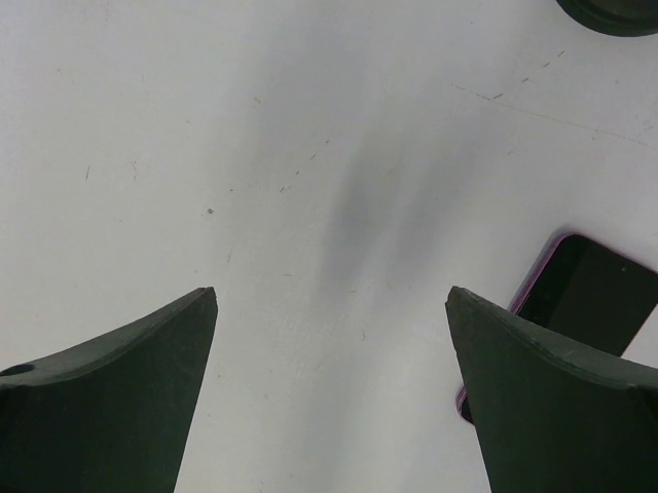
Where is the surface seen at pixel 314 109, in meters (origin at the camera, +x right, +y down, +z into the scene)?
(-0.014, -0.098, 0.281)

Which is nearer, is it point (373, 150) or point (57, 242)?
point (373, 150)

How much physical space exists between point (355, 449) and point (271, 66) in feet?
0.934

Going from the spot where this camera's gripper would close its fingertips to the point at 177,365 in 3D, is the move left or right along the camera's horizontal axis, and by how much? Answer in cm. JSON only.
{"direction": "left", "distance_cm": 4.3}

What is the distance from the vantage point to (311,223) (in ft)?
0.942

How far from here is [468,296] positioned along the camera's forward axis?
0.129 meters

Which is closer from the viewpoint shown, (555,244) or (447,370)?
(555,244)

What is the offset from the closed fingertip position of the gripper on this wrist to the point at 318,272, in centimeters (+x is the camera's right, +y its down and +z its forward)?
(-1.0, 0.0, 14.0)

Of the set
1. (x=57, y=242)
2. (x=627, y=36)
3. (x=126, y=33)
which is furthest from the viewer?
(x=57, y=242)

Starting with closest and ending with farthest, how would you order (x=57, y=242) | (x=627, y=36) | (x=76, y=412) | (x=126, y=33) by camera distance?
(x=76, y=412) → (x=627, y=36) → (x=126, y=33) → (x=57, y=242)

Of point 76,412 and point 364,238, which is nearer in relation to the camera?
point 76,412

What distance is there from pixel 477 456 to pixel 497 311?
0.221 metres

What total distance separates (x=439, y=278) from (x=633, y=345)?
133 millimetres

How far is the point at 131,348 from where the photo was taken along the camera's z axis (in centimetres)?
8.8

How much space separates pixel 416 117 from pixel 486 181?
0.064 metres

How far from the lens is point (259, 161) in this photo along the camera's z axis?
0.289 metres

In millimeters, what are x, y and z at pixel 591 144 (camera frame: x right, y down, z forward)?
(167, -68, 258)

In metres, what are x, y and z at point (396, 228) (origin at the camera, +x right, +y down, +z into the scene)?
(0.043, -0.015, 0.279)

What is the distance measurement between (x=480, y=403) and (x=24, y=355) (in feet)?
1.218

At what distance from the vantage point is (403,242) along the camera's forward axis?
279 mm

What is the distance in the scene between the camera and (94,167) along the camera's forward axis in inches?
12.10

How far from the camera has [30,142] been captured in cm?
31.3

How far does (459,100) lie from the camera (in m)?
0.267

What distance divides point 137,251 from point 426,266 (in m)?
0.217

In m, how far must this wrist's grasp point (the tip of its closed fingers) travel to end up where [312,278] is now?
0.142

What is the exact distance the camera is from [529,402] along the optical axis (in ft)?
0.286

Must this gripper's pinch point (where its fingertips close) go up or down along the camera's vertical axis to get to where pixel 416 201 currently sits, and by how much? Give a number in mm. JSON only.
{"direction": "up", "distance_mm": 50}
